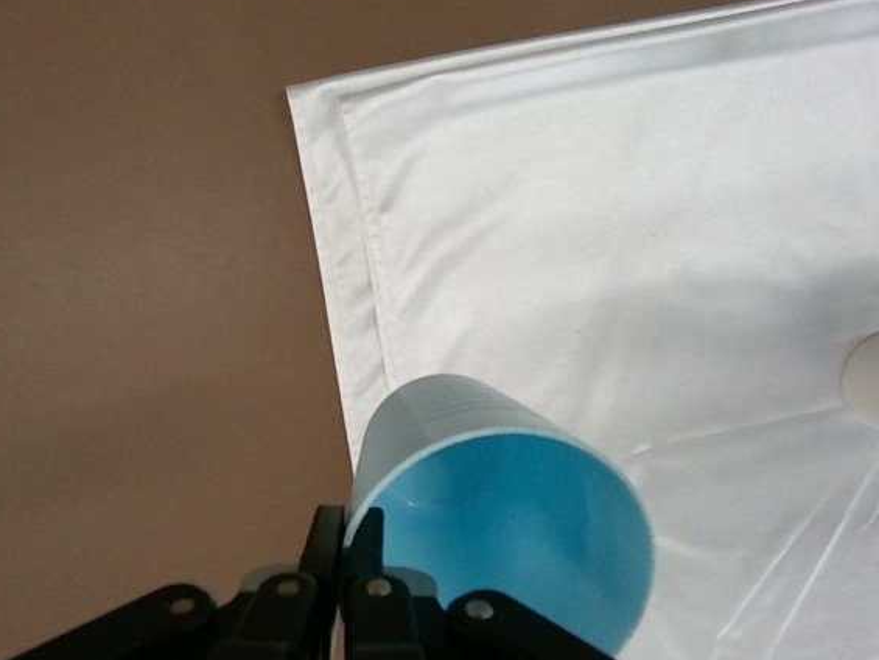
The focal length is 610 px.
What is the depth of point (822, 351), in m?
0.522
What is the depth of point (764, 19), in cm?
48.4
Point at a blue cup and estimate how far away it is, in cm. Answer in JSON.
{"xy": [493, 498], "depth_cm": 21.9}
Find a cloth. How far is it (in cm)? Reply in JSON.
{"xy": [615, 226], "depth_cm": 50.8}
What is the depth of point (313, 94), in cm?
48.8
